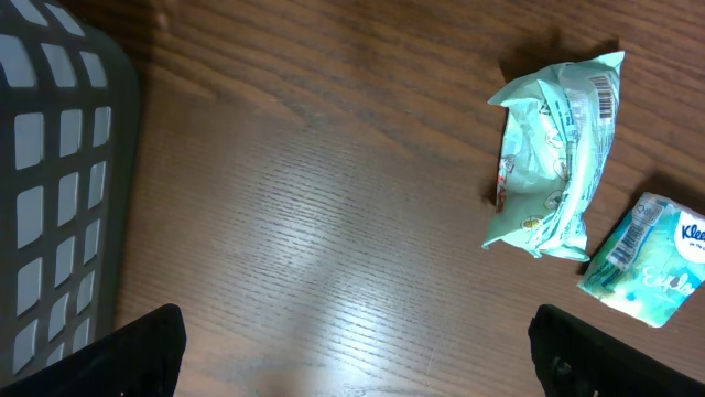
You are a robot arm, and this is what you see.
Query: Is the gripper going to be short of the basket at <56, 165> even after moving 0.039 meters in the direction it points? Write 1 for yes and 0 for no.
Result: 1
Query: How should I move, left or right, to get my gripper in line with the basket at <56, 165>?
Result: left
